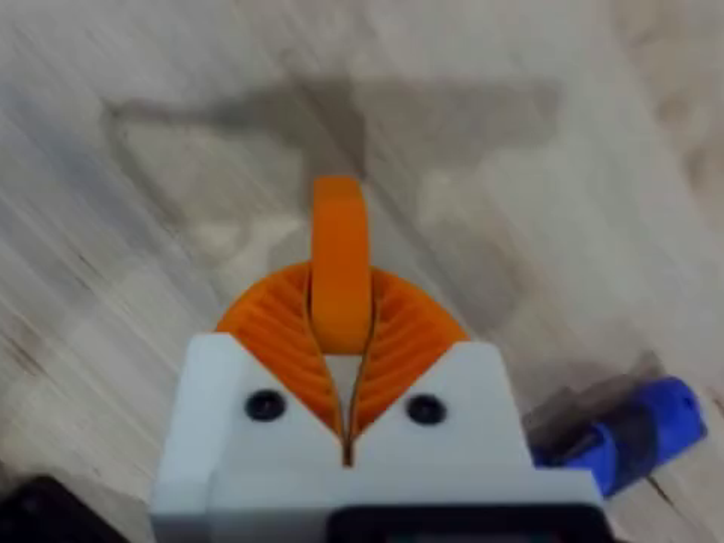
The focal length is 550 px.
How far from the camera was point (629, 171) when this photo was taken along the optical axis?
29.1 cm

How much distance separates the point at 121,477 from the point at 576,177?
0.300 m

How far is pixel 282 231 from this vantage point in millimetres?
279

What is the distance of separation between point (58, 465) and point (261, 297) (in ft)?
0.712

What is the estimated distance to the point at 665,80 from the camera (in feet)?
0.909

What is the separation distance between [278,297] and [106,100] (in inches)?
5.78

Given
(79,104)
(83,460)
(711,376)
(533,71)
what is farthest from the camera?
(711,376)

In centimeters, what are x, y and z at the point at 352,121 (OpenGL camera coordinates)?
(-0.5, 7.3, -26.5)

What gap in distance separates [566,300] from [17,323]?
294 mm

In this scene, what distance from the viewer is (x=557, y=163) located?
0.285 m

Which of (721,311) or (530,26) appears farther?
(721,311)

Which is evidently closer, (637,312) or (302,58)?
(302,58)

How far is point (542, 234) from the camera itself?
298 mm

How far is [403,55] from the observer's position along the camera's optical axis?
25.8 cm

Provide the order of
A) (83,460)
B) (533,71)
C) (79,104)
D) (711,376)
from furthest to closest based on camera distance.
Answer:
1. (711,376)
2. (83,460)
3. (533,71)
4. (79,104)

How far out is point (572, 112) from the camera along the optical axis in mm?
277

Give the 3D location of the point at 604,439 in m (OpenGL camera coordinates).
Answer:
(0.132, -0.092, -0.310)

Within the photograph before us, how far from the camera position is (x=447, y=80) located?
26.4 cm

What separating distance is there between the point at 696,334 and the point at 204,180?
28.9cm

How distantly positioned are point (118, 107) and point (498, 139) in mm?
183

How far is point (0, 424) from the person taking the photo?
293mm

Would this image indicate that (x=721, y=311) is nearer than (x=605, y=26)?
No

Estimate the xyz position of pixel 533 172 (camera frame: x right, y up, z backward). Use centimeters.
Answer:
(8.7, 5.0, -28.5)
